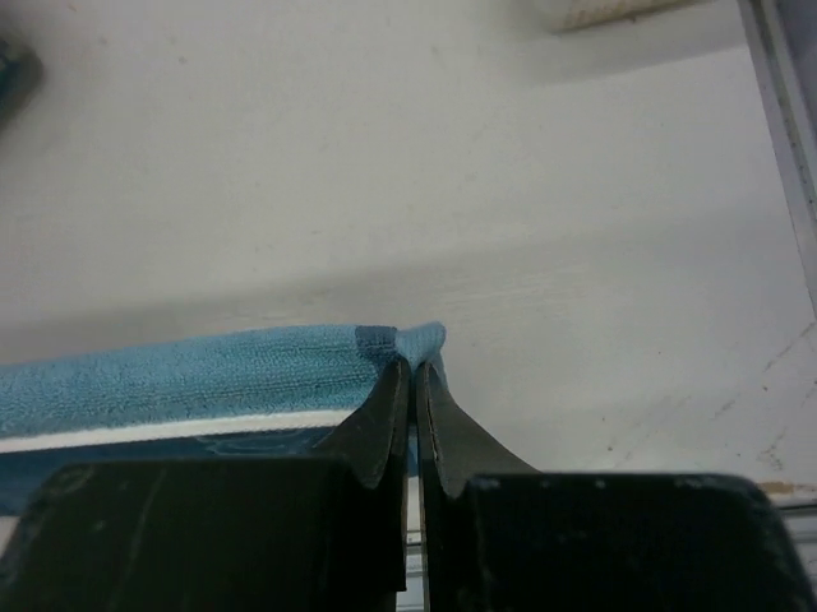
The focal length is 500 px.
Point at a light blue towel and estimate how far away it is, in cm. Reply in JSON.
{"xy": [315, 366], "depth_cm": 17.0}
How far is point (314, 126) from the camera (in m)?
0.498
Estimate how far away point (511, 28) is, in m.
0.470
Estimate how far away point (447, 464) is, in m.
0.075
